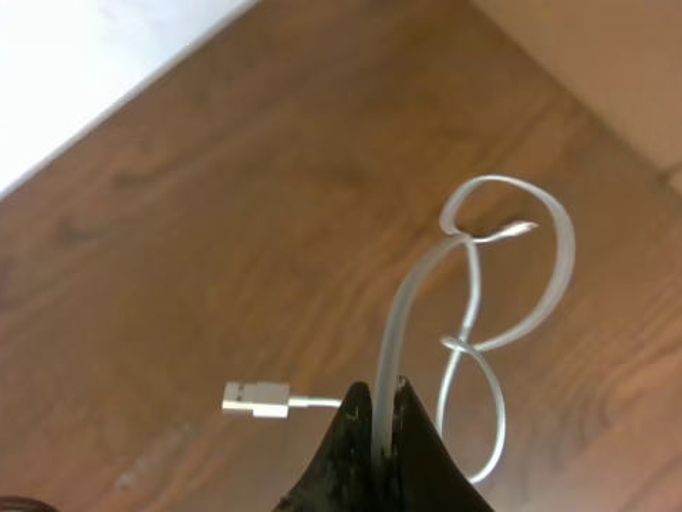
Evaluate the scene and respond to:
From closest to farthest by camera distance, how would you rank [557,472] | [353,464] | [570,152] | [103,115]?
1. [353,464]
2. [557,472]
3. [570,152]
4. [103,115]

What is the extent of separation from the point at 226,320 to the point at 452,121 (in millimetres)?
282

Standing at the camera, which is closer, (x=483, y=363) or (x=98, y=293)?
(x=483, y=363)

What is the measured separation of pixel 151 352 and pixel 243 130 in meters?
0.229

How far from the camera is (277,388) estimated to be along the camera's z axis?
409 millimetres

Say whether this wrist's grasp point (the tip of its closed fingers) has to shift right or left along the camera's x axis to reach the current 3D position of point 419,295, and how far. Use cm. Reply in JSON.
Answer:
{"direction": "right", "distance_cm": 6.5}

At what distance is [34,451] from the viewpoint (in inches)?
16.87

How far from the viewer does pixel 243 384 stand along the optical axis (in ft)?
1.356

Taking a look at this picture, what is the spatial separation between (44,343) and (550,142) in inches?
20.12

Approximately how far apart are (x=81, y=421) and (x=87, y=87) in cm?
31.5

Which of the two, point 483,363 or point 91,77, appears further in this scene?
point 91,77

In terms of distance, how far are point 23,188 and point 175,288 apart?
0.665 ft

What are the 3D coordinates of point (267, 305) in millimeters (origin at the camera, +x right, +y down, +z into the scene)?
(-66, 45, 425)

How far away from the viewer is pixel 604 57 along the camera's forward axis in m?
0.379

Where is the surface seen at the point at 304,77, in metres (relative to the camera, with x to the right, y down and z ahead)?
(-0.036, -0.180, 0.467)

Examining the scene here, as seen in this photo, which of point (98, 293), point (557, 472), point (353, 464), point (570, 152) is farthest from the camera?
point (98, 293)

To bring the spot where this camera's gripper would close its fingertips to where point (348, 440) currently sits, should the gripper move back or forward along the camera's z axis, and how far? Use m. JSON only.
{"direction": "back", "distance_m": 0.021}

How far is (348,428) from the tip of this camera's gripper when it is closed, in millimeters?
19

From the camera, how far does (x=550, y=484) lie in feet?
1.188

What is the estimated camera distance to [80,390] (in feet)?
1.424

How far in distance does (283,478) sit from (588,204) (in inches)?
14.15

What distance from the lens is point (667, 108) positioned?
14.07 inches

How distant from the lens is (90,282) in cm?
45.4

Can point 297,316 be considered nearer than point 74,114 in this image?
Yes

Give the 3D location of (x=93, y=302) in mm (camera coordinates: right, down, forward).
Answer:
(-235, 44, 450)

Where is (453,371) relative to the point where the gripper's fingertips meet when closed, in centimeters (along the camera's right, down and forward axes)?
(9.2, 6.5, 29.5)

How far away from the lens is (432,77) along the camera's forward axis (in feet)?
1.468
